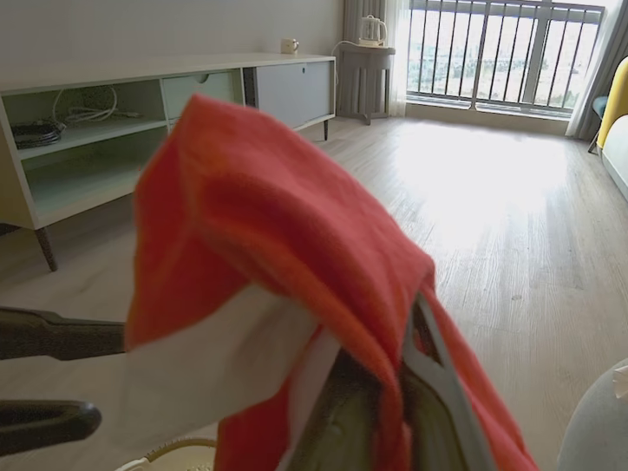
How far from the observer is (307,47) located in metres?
3.047

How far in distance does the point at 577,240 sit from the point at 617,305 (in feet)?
1.407

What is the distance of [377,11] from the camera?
3297 millimetres

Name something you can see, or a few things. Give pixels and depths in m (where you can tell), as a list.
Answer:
- low pale cabinet (95, 121): 1.540 m
- cloth (269, 225)

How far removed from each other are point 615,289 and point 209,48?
6.963ft

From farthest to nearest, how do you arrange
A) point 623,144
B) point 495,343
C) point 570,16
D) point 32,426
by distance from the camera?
point 570,16
point 623,144
point 495,343
point 32,426

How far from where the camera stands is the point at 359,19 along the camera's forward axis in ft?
11.079

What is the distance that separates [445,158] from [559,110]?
1679mm

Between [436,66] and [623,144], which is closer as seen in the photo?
[623,144]

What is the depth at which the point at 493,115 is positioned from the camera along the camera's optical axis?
3.354 metres

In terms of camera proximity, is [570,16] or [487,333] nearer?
[487,333]

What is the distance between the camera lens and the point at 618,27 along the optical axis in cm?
277.9

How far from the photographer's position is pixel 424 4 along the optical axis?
3497 mm

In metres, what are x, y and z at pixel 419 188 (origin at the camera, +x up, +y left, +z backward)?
(0.223, -0.502, -1.992)

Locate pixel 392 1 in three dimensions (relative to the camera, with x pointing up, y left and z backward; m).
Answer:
(1.832, -0.609, -3.258)

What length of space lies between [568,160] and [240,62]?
1972 mm

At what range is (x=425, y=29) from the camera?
11.650 ft

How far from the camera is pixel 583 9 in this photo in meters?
3.099
